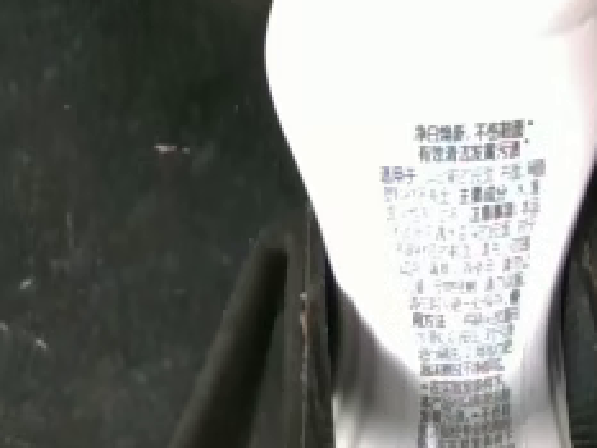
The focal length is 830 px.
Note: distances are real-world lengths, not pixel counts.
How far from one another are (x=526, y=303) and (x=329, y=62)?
3.9cm

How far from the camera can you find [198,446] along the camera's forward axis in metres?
0.084

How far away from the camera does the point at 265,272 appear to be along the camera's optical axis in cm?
10.9

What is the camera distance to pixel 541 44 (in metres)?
0.094

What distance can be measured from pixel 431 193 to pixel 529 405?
0.034m

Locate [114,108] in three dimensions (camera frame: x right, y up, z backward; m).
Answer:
(-0.028, 0.018, -0.131)

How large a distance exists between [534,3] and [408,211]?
2.8cm

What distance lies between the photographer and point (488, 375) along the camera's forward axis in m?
0.107

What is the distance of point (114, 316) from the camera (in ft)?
0.474

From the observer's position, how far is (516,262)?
0.334 ft

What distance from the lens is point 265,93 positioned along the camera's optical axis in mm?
127

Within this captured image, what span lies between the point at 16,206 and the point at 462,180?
7.7 cm

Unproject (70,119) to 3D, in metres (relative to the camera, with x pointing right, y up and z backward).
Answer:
(-0.035, 0.016, -0.132)

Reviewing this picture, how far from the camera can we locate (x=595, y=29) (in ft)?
0.316

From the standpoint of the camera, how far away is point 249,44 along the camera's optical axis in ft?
0.409

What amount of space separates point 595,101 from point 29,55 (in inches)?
3.26

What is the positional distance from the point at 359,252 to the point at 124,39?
51 millimetres

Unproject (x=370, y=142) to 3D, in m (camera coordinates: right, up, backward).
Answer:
(0.009, 0.010, -0.099)
